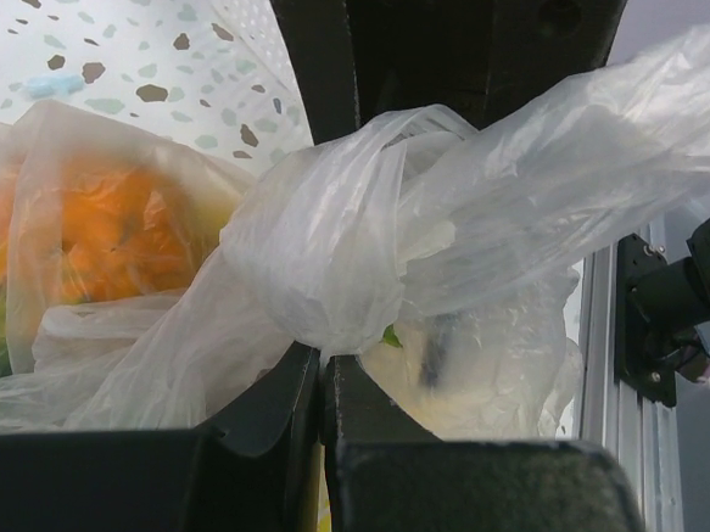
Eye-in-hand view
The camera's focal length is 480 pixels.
Question: Tell me if point x=16, y=160 is farther away than point x=502, y=231.
Answer: Yep.

Question: Give me the range from the camera to point x=31, y=171. No need to be exact.
Answer: Approximately 0.24 m.

Question: What's the distance to point x=580, y=186 from the camera position? No need to be exact.
Answer: Approximately 0.10 m.

Question: Tell me the distance between the camera and point x=87, y=123. No need to be exact.
Answer: Approximately 0.26 m.

Question: Is point x=117, y=491 out past 0.01 m from the camera?
Answer: Yep.

Question: What's the camera depth reading for point x=644, y=356? No need to be exact.
Answer: Approximately 0.45 m.

Question: Point x=16, y=160 is how far from point x=502, y=231? No need to be exact.
Answer: Approximately 0.26 m.

